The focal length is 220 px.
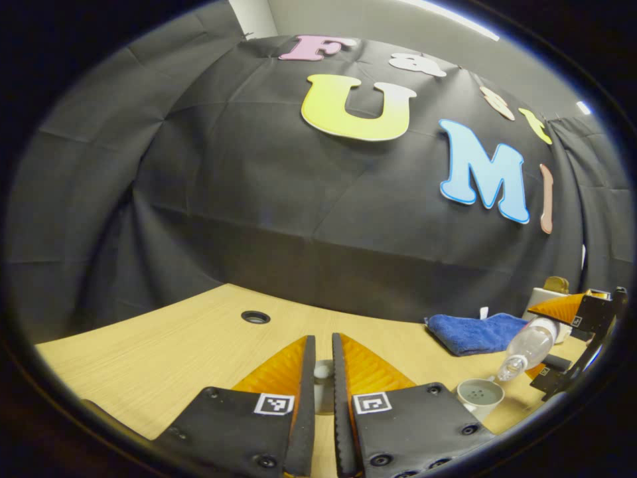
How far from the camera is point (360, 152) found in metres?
0.508

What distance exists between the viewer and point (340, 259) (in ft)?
1.673

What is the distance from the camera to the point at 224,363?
0.697 ft

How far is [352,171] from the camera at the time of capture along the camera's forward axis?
50.9cm

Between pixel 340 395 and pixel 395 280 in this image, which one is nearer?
pixel 340 395

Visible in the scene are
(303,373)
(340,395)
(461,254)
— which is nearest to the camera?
(340,395)

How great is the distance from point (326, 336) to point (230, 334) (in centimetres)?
18.4

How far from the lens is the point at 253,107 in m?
0.512

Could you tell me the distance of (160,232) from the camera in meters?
0.498

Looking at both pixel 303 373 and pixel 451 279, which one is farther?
pixel 451 279

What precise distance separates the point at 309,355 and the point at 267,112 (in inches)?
26.15

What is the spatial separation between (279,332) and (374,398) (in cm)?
33.4

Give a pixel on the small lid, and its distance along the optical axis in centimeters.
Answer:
(323, 372), 9.4 centimeters

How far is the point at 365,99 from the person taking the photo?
0.518m

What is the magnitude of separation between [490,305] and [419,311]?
265mm

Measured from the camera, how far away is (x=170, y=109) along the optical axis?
51.0cm

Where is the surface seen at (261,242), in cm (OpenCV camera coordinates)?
(-14.3, 1.0, 51.8)

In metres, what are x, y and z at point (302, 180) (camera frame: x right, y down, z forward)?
(-0.041, -0.167, 0.510)
